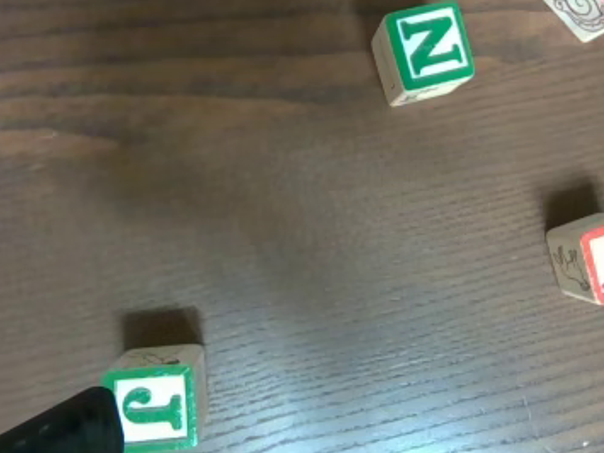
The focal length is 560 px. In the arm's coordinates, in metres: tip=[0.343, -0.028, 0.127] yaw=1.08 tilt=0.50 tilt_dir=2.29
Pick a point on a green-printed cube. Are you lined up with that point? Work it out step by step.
Green-printed cube: at (153, 378)
Spot straight below the gripper: (319, 309)
Error right in the image ≈ -0.059 m
Error up in the image ≈ -0.019 m
Image right, in the arm's axes = (cos(yaw), sin(yaw)) = (cos(1.08), sin(1.08)) = (0.471, 0.882)
Image up, in the arm's axes = (-sin(yaw), cos(yaw)) = (-0.882, 0.471)
Move = error right * image right + error up * image up = -0.059 * (0.471, 0.882) + (-0.019) * (-0.882, 0.471) = (-0.011, -0.061) m
Goal = tip + move = (0.343, -0.028) + (-0.011, -0.061) = (0.332, -0.089) m
Length of the move = sqrt((-0.011)^2 + (-0.061)^2) = 0.062 m
Lined up (within 0.02 m)? 0.062 >= 0.02, so no
